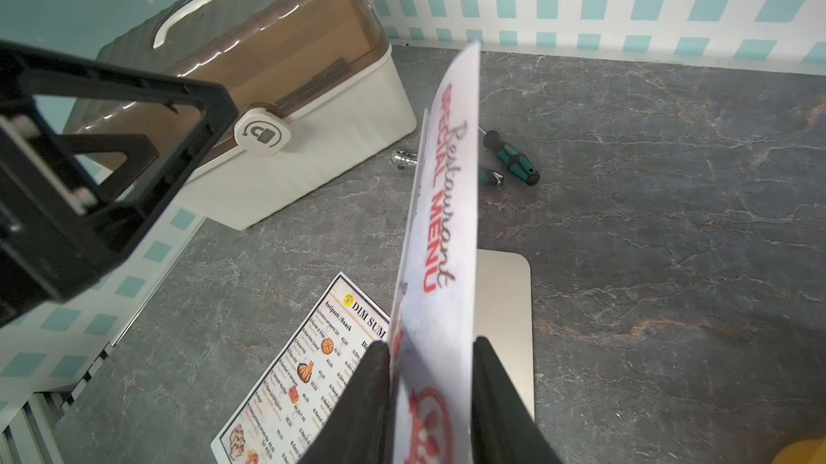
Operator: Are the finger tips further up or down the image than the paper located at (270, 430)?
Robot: up
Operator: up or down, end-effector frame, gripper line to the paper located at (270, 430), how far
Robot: 0.263 m down
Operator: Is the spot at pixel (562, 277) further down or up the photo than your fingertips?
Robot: up
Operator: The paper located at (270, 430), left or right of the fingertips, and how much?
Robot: 0.166 m to the left
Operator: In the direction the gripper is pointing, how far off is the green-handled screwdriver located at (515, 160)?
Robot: ~0.274 m
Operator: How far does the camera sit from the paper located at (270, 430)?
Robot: ~0.318 m
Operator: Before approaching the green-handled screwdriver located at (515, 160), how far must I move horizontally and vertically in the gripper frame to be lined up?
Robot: 0.100 m to the right / 0.042 m down
